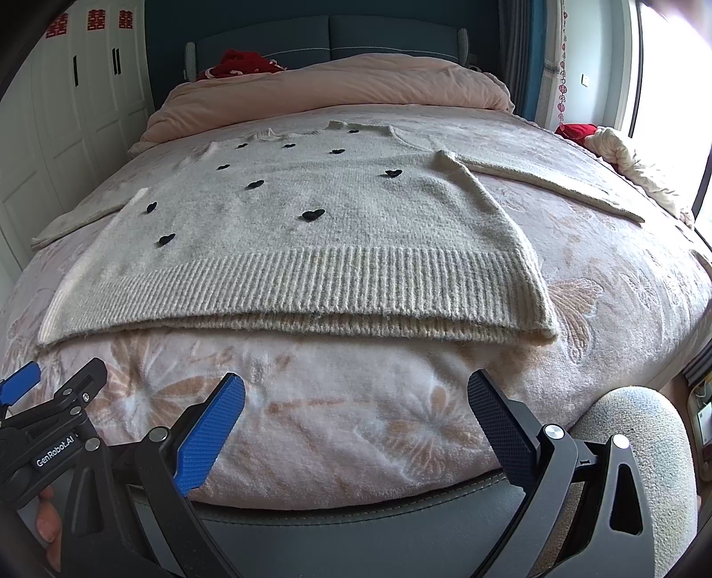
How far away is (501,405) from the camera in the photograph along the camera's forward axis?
0.079 metres

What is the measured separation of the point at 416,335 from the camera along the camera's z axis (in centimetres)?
15.3

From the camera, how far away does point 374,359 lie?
0.143 meters

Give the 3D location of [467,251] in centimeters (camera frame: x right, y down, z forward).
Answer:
(8.3, -3.7, 19.8)

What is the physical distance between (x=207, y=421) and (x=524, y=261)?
8.70 inches

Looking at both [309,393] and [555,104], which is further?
[555,104]

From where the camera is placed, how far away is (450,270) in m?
0.184

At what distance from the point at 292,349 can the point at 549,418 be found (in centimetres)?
15.4

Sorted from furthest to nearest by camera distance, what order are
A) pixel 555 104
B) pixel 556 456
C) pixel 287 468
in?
1. pixel 555 104
2. pixel 287 468
3. pixel 556 456

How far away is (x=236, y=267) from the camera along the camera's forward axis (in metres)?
0.193

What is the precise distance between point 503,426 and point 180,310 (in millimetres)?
195

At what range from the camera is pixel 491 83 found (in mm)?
1041

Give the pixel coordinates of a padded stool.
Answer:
(632,427)

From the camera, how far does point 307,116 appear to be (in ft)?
2.160

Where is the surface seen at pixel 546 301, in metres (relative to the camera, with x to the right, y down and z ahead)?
(0.131, 0.001, 0.161)

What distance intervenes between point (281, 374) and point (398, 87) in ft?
4.043

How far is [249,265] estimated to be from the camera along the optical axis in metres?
0.194
